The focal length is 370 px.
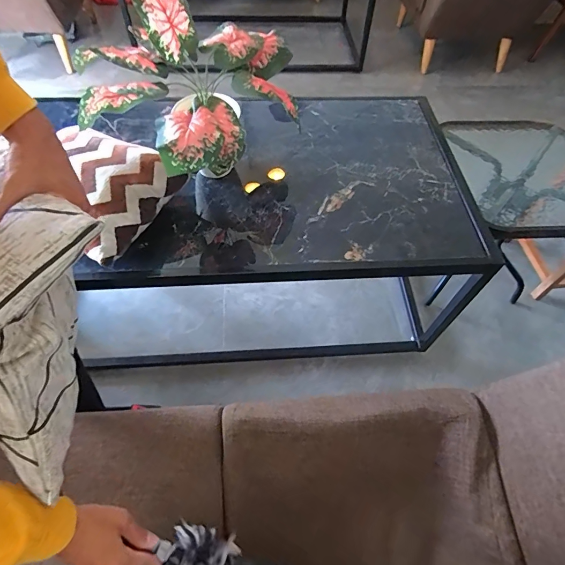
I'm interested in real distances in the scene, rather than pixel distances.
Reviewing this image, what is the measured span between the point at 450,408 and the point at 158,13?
2.903ft

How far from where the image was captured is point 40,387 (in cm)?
38.3

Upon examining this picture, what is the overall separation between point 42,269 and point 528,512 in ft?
2.555

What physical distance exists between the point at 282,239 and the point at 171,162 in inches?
11.58

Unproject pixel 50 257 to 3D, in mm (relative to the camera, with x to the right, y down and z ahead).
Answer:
(-201, -22, 327)

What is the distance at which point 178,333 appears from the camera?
4.068ft

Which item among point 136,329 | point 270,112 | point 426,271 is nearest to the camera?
point 426,271

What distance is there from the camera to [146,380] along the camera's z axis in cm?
116.4

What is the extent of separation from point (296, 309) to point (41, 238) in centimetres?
102.0

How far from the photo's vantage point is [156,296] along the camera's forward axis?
1295 millimetres

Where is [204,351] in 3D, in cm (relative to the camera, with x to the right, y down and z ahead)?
(-24.8, 22.0, 119.8)

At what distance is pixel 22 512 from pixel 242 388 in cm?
78.9

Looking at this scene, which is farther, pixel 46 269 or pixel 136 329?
pixel 136 329

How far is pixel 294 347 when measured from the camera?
1227 mm

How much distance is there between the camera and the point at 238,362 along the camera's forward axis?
1191 mm

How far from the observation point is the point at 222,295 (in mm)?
1314

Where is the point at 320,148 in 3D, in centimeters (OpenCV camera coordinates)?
(10.3, -36.4, 99.7)

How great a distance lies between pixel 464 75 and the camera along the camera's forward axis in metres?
2.132

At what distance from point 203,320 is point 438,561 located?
0.892 meters

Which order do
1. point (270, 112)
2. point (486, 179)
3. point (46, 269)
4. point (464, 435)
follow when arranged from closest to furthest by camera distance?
point (46, 269), point (464, 435), point (486, 179), point (270, 112)

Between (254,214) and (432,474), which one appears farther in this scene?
(254,214)

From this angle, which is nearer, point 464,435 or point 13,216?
point 13,216

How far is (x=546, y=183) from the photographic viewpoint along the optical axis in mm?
951
